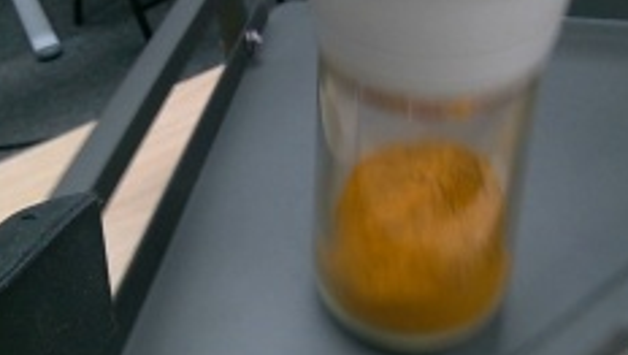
Q: The surface at 282,90 closer than 6 inches to the lens?
A: nope
Q: The surface at 604,101 closer than 27 inches to the lens?
A: yep
Q: The surface at 79,6 closer than 200 inches to the lens?
A: yep
Q: The surface at 434,329 closer than 20 inches to the lens?
A: yep
